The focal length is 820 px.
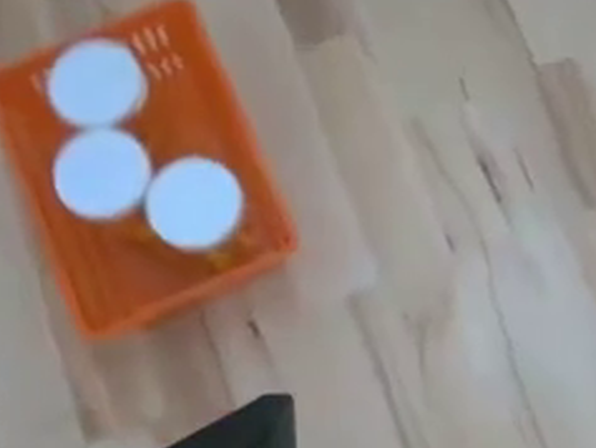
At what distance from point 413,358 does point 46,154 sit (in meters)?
0.22

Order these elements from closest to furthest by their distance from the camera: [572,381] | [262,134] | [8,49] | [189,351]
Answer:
1. [572,381]
2. [189,351]
3. [262,134]
4. [8,49]

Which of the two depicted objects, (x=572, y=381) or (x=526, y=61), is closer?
(x=572, y=381)

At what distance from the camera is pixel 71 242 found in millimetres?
429

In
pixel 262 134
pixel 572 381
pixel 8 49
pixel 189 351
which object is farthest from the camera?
pixel 8 49

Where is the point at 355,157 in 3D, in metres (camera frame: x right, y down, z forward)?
(0.035, -0.038, 0.474)

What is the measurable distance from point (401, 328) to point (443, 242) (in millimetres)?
54

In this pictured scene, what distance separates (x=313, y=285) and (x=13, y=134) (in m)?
0.17

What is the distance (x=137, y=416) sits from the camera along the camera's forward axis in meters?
0.45

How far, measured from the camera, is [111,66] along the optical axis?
0.43 meters

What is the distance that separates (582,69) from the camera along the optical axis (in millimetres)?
473

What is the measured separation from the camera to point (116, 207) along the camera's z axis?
0.41 meters

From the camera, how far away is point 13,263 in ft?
1.57

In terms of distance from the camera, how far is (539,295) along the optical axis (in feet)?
1.44

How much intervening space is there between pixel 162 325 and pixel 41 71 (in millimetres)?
144

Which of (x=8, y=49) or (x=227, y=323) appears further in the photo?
(x=8, y=49)

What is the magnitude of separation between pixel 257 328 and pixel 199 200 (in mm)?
87

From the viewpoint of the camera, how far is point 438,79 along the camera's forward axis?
0.48 m

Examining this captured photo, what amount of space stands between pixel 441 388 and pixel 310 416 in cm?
7.1

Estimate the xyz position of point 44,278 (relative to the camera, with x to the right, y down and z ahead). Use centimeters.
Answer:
(-13.6, 3.1, 47.5)

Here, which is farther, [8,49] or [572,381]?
[8,49]

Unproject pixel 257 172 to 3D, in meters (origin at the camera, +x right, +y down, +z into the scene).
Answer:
(-0.018, -0.025, 0.424)

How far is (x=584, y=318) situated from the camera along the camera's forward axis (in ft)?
1.42
